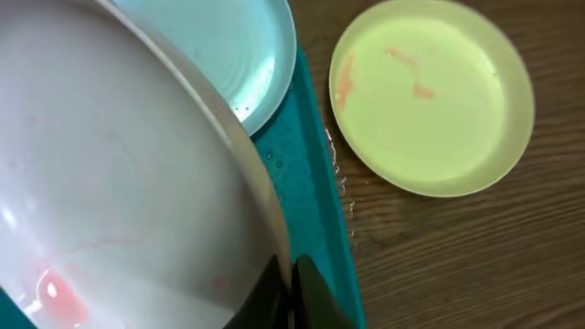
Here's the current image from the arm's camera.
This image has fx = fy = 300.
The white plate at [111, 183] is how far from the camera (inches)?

~4.7 inches

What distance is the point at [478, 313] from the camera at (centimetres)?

~25.0 centimetres

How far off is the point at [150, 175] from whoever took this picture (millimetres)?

~113 millimetres

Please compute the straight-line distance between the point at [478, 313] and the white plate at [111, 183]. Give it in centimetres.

~29.3 centimetres

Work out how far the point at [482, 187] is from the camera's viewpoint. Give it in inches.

~10.0 inches

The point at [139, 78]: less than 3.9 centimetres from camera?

No

